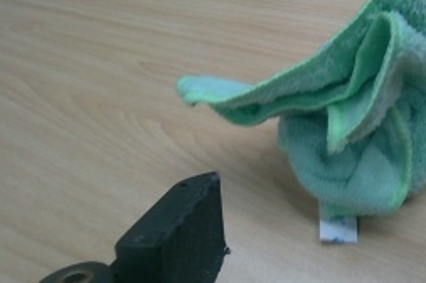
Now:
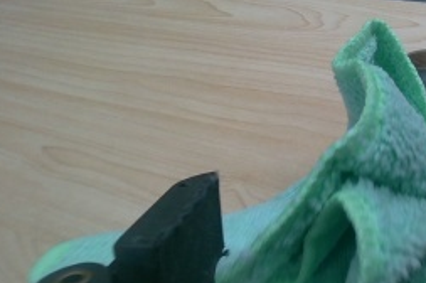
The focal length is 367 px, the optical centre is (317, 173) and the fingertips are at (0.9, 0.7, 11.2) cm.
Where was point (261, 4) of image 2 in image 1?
out of view
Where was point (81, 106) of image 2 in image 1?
[168, 38]
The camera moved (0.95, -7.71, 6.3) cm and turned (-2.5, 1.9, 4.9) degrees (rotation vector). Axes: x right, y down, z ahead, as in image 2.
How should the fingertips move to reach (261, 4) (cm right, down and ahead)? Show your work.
Match in image 1: out of view, so can't triangulate
Depth ≈ 31.7 cm
Right of the camera = (x - centre x) × depth / focal length = (261 - 317) × 31.7 / 367 = -4.8 cm
Down from the camera = (y - centre y) × depth / focal length = (4 - 173) × 31.7 / 367 = -14.6 cm
Offset = (right, down, depth) - fingertips = (-4.8, -14.6, 31.7) - (0.9, 0.7, 11.2) = (-5.7, -15.3, 20.5) cm
Between the fingers? no
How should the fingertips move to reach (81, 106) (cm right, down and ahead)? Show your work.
Match in image 1: (168, 38)
Lens distortion: small
With the camera's turn undone = (168, 38) rotated by (2.5, -1.9, -4.9) degrees = (139, 32)
Parallax in y = 32 - 106 = -74 px
Pixels from centre = 32 - 173 = -141 px
Depth = (focal length × move down - pixels from centre × move ahead) / parallax = (367 × (-7.71) - (-141) × 6.3) / (-74) = (-2829.57 - (-888.3)) / (-74) = -1941.27 / (-74) = 26.2 cm
Right of the camera ≈ -17.0 cm
Down from the camera ≈ -4.8 cm
Offset = (right, down, depth) - fingertips = (-17.0, -4.8, 26.2) - (0.9, 0.7, 11.2) = (-17.9, -5.5, 15.0) cm
Between the fingers? no
